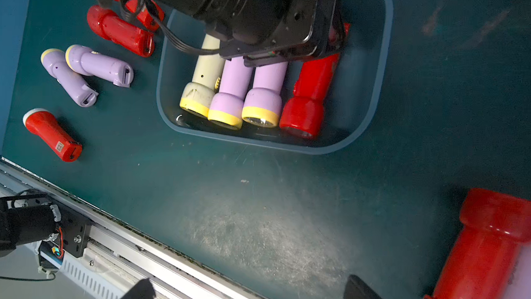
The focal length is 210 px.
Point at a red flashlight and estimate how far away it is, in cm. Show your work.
Location: (41, 124)
Edges: (28, 111), (79, 156)
Apparent size = √((79 - 28)² + (156 - 111)²) = 68 px
True size ≈ 12.3 cm
Distance from the camera = focal length · true size / apparent size = 210 · 12.3 / 68 = 38.0 cm
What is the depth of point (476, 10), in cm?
21.2
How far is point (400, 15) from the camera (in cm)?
23.5
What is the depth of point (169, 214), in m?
0.333
